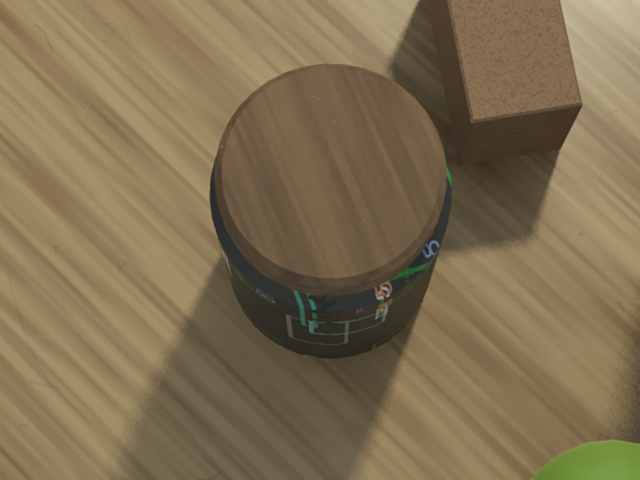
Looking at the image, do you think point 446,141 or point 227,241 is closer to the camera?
point 227,241

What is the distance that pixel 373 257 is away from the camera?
0.393 meters

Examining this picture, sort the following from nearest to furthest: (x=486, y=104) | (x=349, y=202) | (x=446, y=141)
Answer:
(x=349, y=202)
(x=486, y=104)
(x=446, y=141)

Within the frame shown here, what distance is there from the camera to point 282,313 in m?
0.430

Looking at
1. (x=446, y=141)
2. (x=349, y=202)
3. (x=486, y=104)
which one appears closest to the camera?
(x=349, y=202)

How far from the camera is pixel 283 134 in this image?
15.79 inches

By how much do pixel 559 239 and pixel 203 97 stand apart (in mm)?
127

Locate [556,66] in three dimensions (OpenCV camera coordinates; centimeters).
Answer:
(7.2, -5.2, 46.8)

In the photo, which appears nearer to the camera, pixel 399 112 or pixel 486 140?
pixel 399 112

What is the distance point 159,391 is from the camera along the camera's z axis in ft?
1.617

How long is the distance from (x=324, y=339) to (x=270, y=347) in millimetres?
45

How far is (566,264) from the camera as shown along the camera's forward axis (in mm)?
502

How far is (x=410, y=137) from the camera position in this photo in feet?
1.315

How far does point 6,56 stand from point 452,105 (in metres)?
0.150

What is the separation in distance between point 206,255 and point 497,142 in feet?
0.330

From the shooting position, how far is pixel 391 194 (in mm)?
397

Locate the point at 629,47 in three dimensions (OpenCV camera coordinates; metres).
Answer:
(0.104, -0.065, 0.519)

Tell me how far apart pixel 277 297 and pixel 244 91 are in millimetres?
124

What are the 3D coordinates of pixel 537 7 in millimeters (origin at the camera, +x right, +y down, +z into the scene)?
(66, -71, 472)

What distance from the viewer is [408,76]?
0.517 m

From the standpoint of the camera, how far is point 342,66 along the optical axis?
406 mm

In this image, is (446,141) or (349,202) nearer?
(349,202)

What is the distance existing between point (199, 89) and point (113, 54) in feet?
0.104
